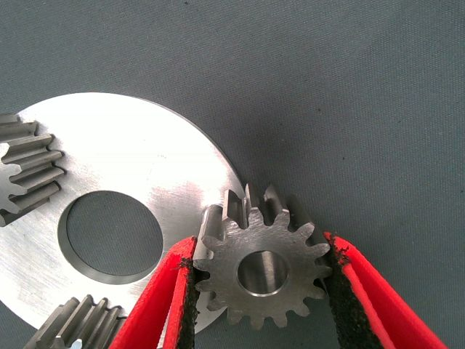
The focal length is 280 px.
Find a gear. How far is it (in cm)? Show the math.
Location: (264, 269)
Endpoints: (250, 321), (277, 193)
Apparent size = sqrt((277 - 250)**2 + (321 - 193)**2) = 131 px
True size ~ 4.1 cm
Distance = focal length * true size / apparent size = 280 * 4.1 / 131 = 8.8 cm
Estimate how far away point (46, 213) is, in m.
0.128
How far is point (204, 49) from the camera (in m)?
0.119
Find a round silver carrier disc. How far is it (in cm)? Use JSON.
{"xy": [128, 145], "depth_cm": 12.1}
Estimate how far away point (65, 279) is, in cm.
13.7
